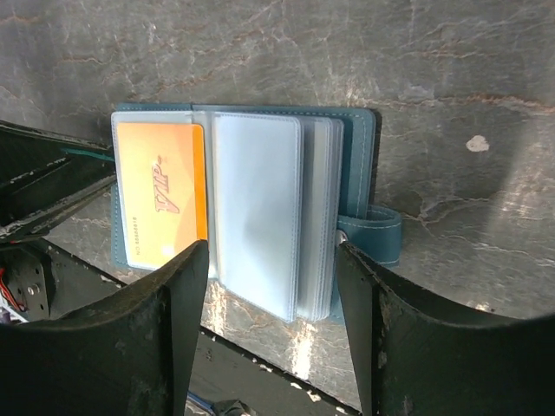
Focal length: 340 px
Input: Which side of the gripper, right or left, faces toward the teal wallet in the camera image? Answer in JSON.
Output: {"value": "right"}
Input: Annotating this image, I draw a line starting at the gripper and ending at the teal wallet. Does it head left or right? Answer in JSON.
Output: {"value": "right"}
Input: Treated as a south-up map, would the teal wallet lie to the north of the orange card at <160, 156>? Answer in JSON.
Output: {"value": "yes"}
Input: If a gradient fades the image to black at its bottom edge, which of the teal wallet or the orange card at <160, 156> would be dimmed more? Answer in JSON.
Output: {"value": "the teal wallet"}
